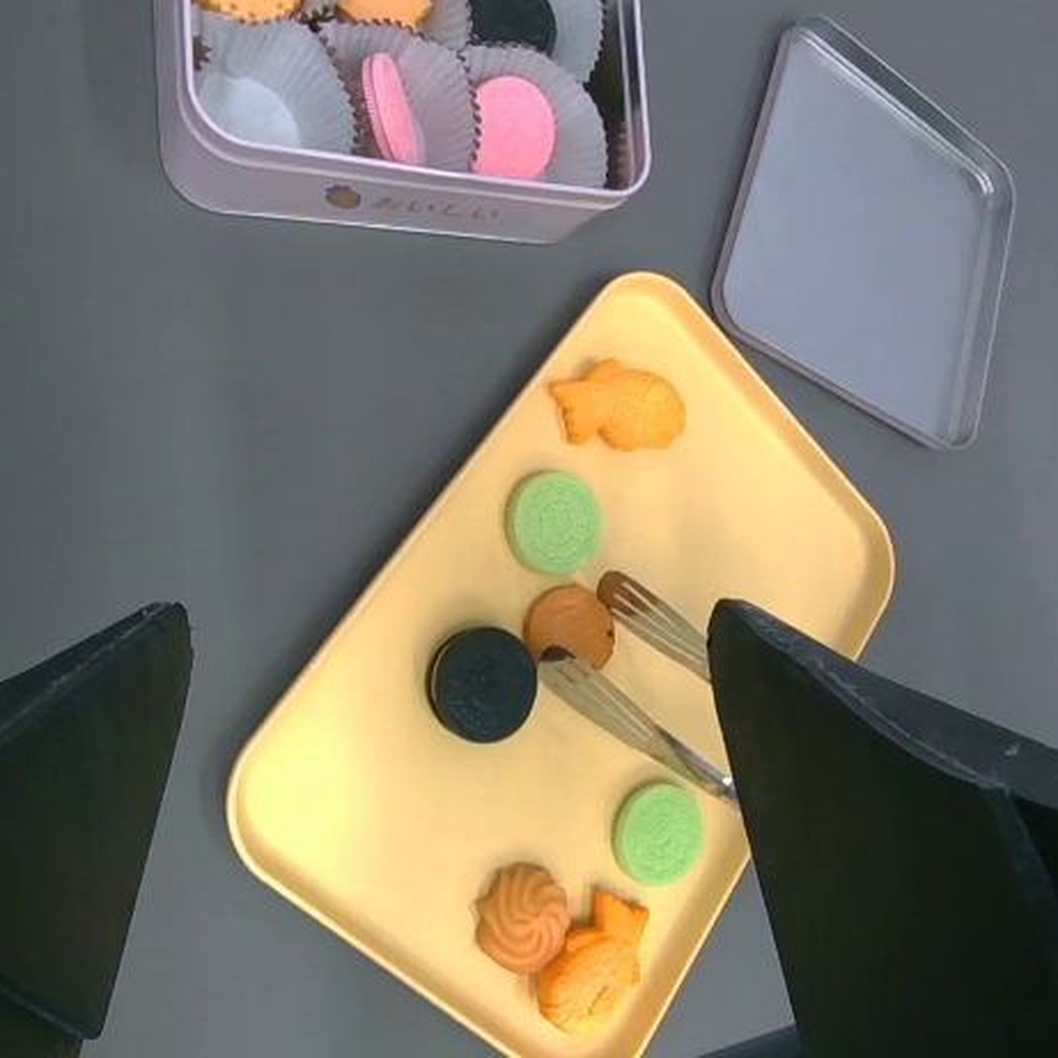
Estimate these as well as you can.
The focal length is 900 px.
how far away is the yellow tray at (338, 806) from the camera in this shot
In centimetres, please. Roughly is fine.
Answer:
34 cm
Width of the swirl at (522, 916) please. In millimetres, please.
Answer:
39 mm
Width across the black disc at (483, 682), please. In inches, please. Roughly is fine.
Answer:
2 in
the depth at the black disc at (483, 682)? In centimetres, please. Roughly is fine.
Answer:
36 cm
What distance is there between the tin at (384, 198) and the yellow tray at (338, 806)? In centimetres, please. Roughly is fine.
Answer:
23 cm
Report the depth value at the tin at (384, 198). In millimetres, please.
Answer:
334 mm
